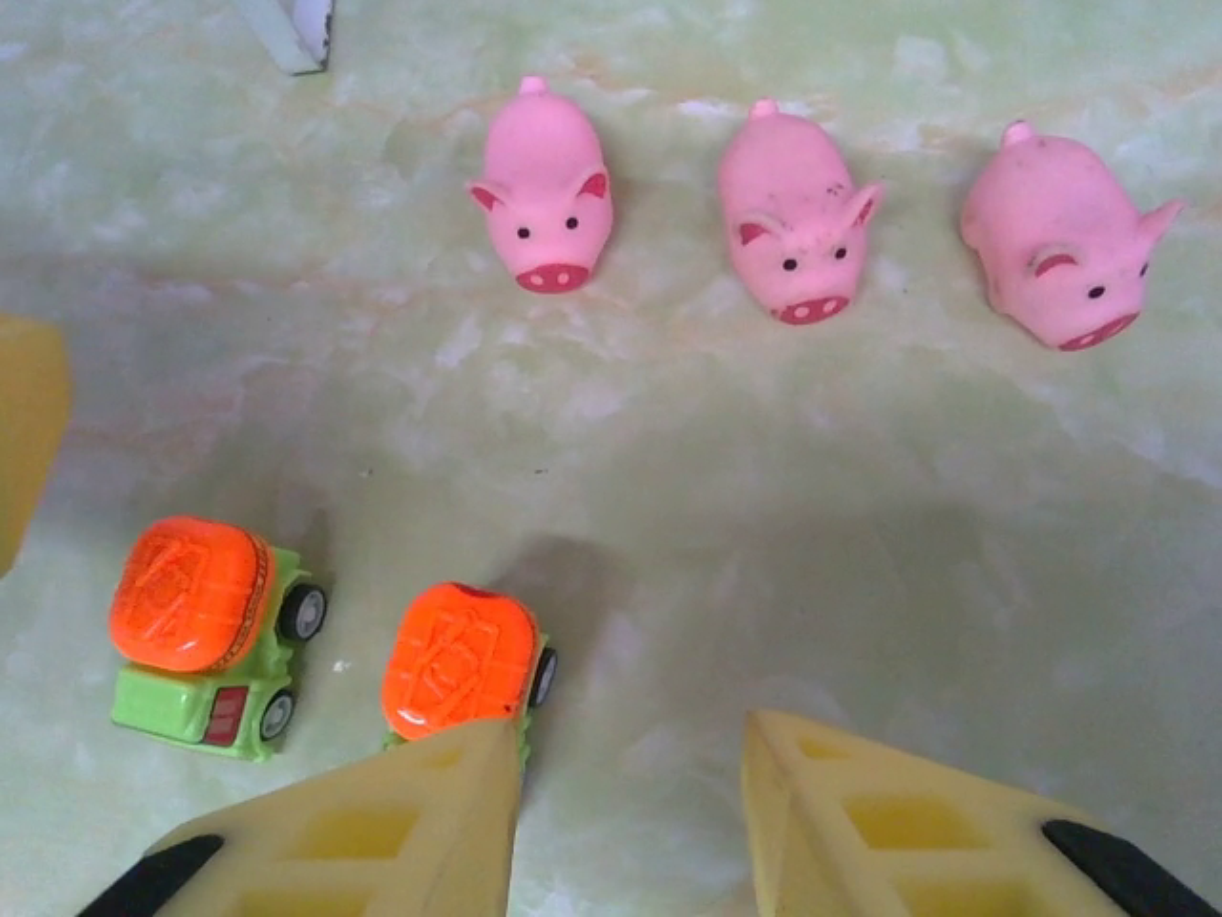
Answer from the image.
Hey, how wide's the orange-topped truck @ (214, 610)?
36 mm

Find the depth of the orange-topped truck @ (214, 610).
142 mm

